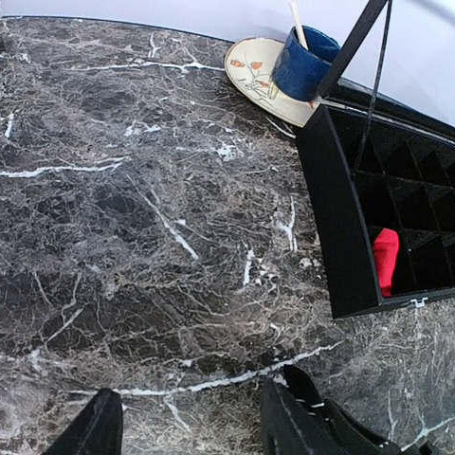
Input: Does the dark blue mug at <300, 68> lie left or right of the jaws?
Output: right
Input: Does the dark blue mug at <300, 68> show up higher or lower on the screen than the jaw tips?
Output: higher
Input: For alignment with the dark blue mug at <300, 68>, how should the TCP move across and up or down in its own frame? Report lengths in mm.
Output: right: 155 millimeters, up: 126 millimeters
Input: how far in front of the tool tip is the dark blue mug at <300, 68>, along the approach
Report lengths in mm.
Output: 376 millimeters
